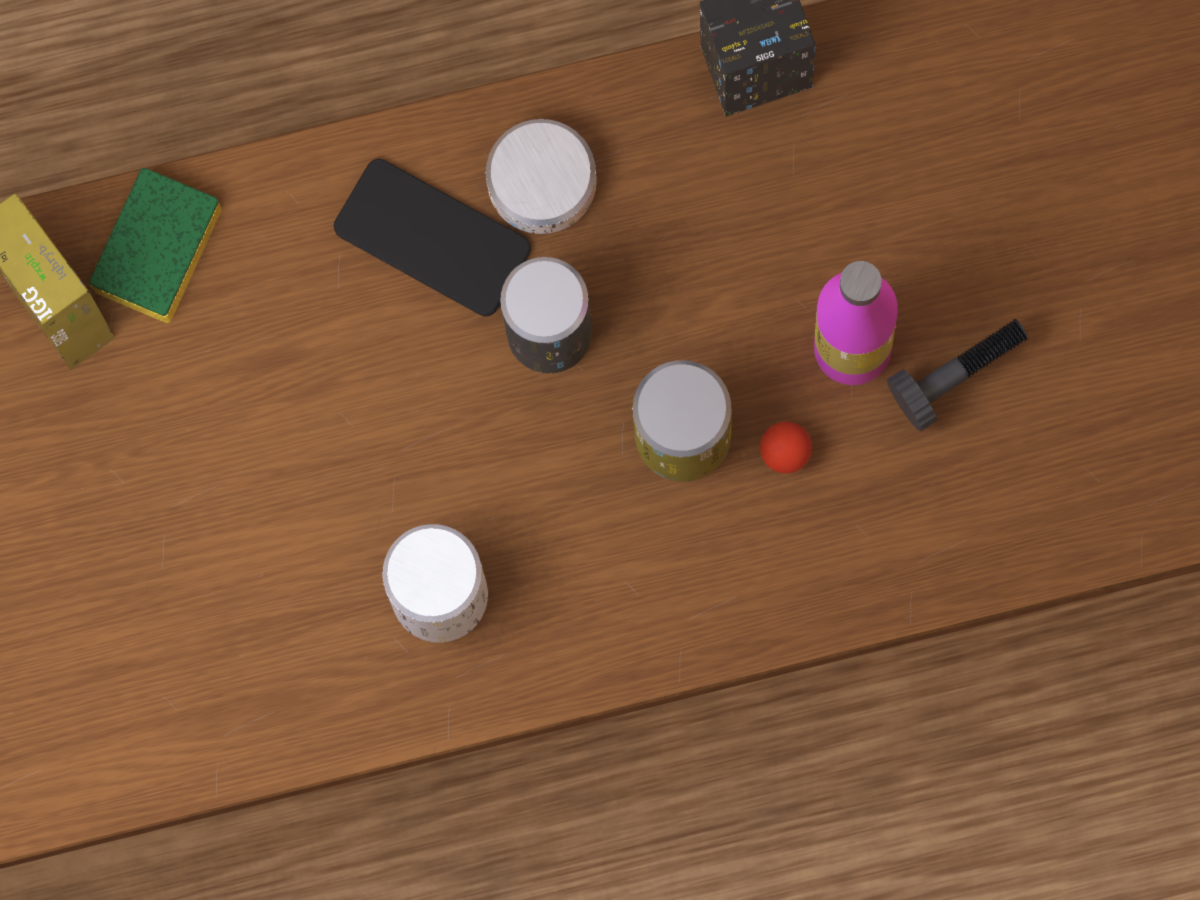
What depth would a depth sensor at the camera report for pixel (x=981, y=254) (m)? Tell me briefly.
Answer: Pixel (x=981, y=254) lies at roughly 3.91 metres from the camera.
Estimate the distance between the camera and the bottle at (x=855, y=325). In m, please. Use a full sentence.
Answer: The bottle at (x=855, y=325) lies at roughly 3.73 metres from the camera.
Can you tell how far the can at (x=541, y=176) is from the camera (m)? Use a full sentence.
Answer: The can at (x=541, y=176) has a depth from the camera of 3.89 metres.
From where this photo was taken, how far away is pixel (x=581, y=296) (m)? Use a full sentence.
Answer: From where the picture was taken, pixel (x=581, y=296) is about 3.78 metres away.
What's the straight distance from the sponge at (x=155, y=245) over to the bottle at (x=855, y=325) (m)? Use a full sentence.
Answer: distance from the sponge at (x=155, y=245) to the bottle at (x=855, y=325) is roughly 0.56 metres
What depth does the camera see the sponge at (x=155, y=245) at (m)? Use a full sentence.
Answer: The sponge at (x=155, y=245) has a depth from the camera of 3.89 metres.
